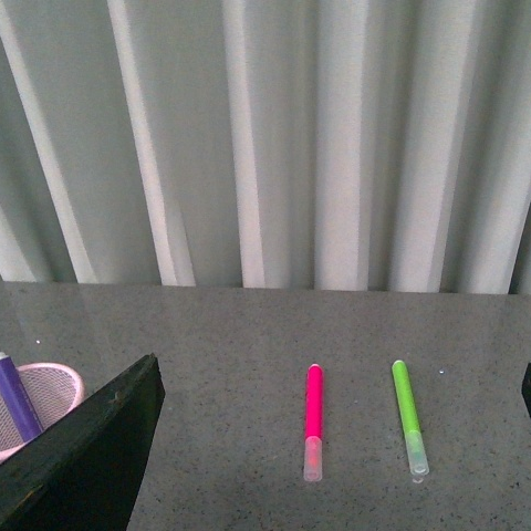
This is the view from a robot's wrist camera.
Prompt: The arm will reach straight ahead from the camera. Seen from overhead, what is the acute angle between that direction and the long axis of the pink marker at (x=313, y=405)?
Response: roughly 8 deg

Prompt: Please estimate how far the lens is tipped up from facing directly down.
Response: roughly 62 deg

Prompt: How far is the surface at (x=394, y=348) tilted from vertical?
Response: roughly 90 deg

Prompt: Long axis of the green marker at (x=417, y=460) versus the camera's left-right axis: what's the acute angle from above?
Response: roughly 83 deg

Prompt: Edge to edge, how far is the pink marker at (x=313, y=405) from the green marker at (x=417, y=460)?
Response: roughly 7.5 centimeters

